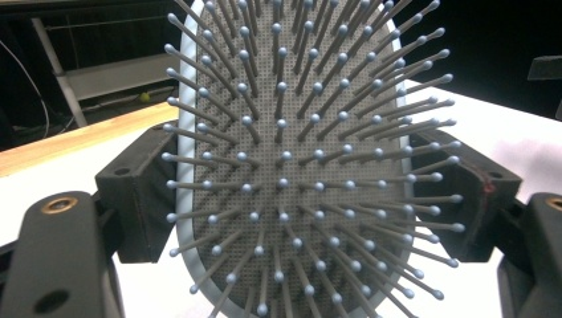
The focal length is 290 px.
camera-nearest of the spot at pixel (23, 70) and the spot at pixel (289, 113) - the spot at pixel (289, 113)
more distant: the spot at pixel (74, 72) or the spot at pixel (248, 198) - the spot at pixel (74, 72)
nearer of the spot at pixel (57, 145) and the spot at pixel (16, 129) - the spot at pixel (57, 145)
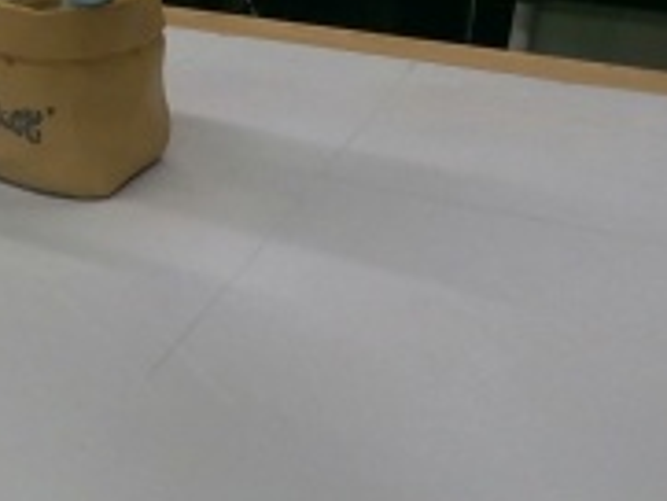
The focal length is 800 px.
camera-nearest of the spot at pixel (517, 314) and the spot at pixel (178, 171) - the spot at pixel (517, 314)
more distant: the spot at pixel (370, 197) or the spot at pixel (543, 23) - the spot at pixel (543, 23)
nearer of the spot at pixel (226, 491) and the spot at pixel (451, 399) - the spot at pixel (226, 491)
